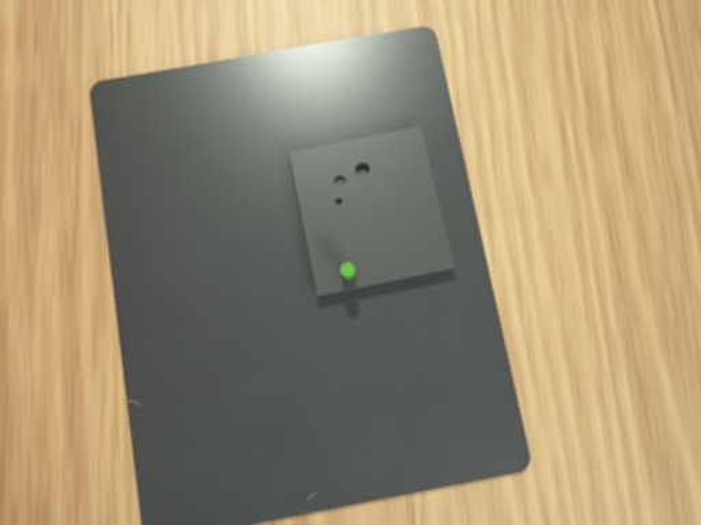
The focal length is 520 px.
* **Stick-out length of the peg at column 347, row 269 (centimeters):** 1.8
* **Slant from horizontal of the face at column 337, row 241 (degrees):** 0
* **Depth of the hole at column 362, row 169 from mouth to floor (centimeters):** 0.5
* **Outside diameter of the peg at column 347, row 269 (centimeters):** 0.9
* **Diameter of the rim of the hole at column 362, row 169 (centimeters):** 1.0
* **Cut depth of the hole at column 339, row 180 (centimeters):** 0.3
